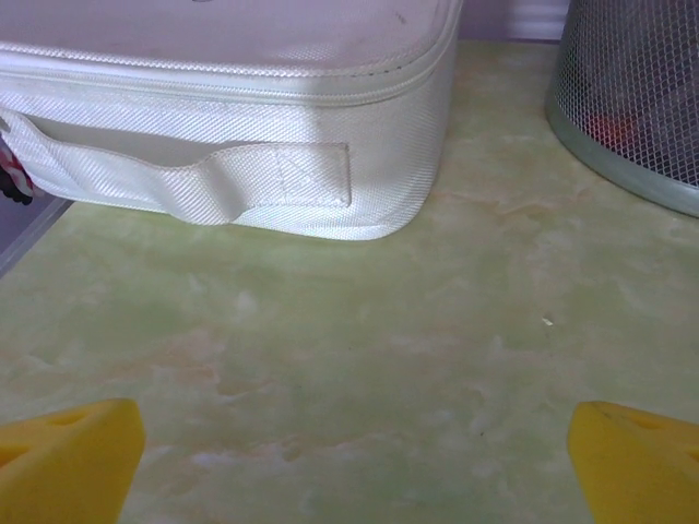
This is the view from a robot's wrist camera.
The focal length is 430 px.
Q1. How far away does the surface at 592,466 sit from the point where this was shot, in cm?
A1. 8.7

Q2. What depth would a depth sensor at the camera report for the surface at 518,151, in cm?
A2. 27.2

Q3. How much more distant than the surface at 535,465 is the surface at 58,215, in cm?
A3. 11.0

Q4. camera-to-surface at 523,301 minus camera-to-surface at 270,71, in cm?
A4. 3.8

